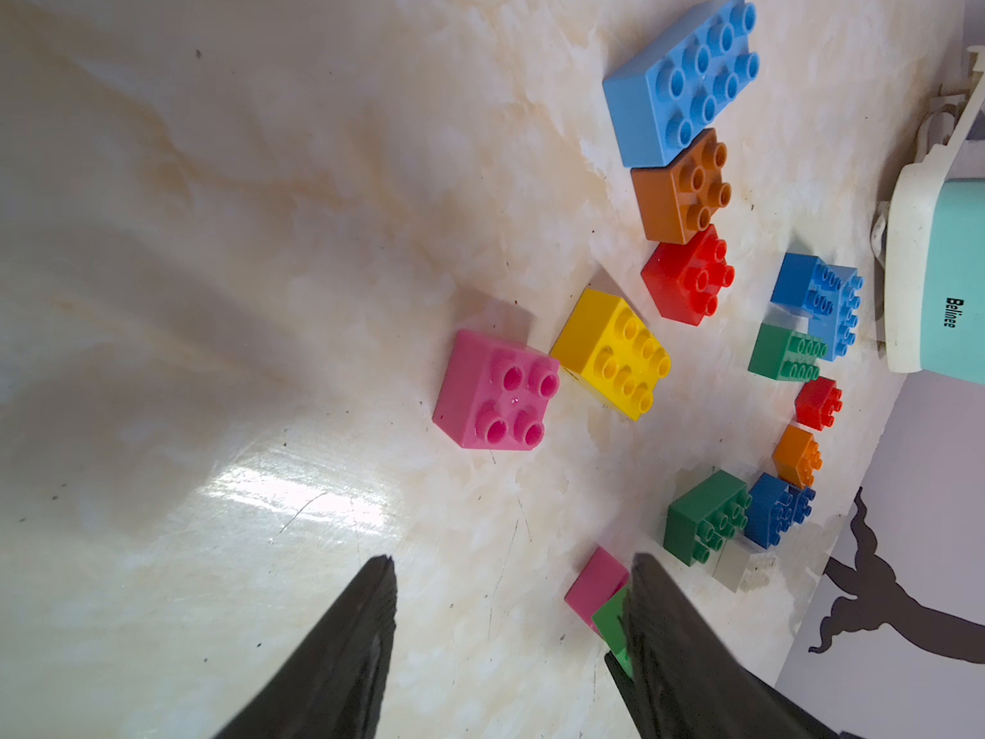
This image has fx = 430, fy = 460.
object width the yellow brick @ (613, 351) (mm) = 30
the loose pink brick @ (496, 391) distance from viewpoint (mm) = 128
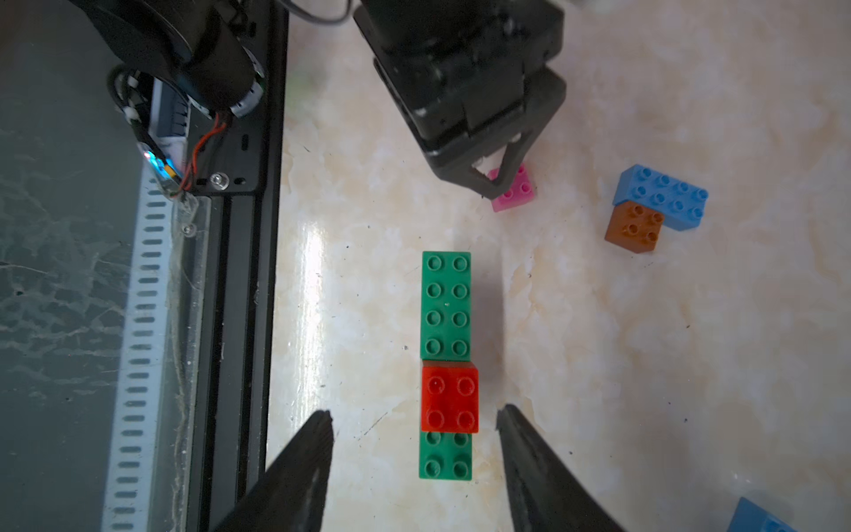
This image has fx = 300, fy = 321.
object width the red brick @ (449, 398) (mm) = 31
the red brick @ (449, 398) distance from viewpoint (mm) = 162
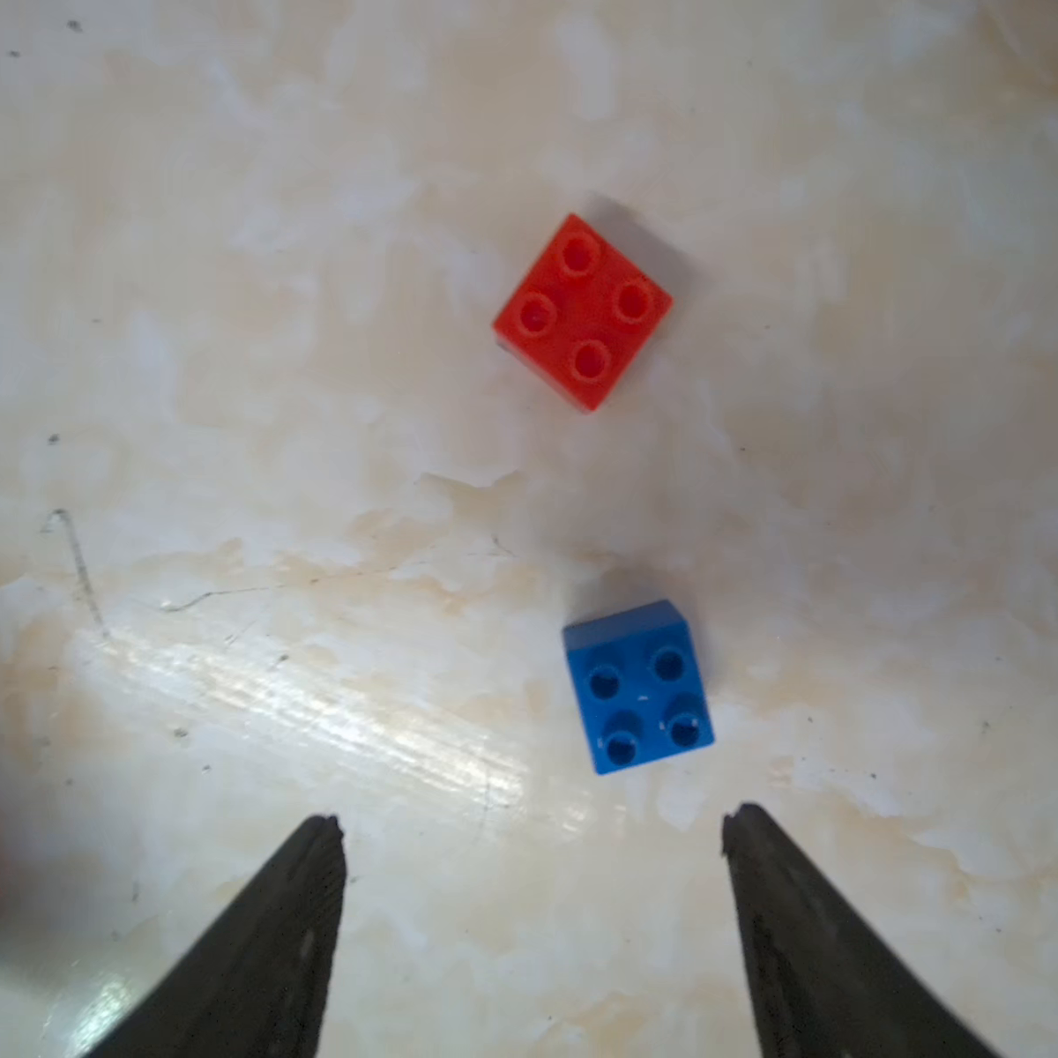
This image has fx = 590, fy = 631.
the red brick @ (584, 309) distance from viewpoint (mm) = 144
